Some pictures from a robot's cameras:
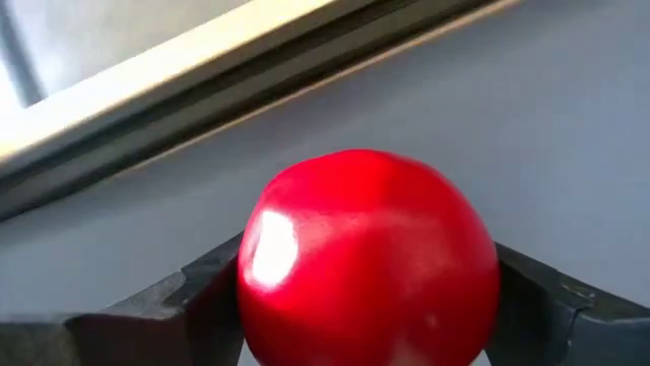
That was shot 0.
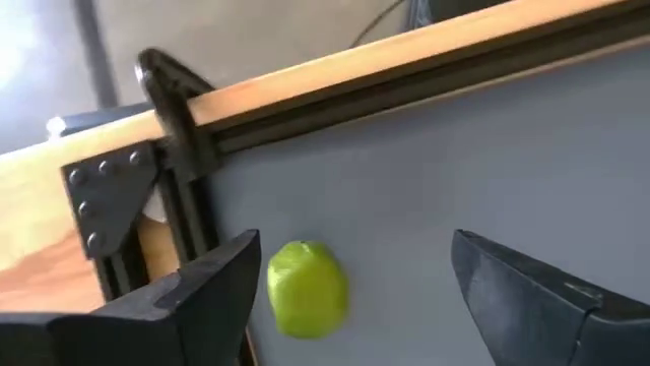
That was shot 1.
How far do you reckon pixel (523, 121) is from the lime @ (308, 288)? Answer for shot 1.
16.3 centimetres
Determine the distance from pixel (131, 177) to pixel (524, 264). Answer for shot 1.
21.5 centimetres
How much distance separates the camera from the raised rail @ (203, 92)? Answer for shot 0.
13.1 centimetres
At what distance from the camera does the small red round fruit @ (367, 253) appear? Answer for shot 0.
6.5 centimetres
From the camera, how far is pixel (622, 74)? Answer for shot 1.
19.5 centimetres
